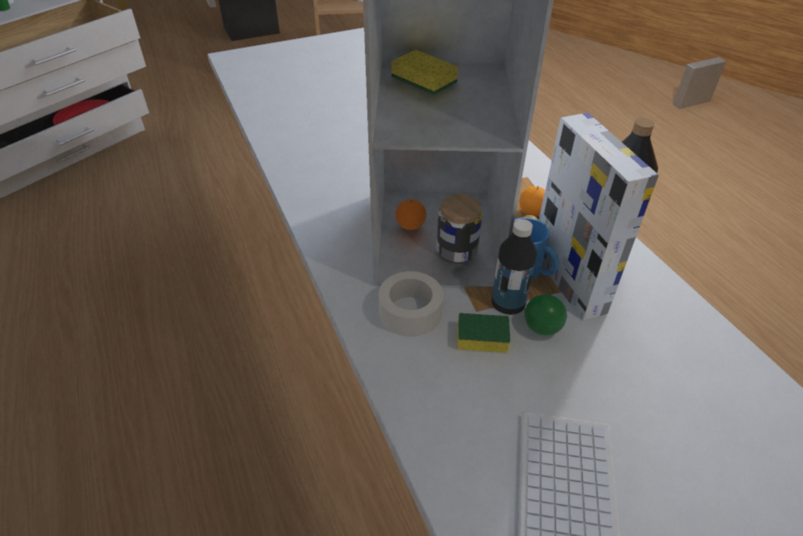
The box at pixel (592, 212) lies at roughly 0.95m from the camera.
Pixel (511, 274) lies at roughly 1.00m from the camera.
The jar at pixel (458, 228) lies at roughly 1.09m from the camera.
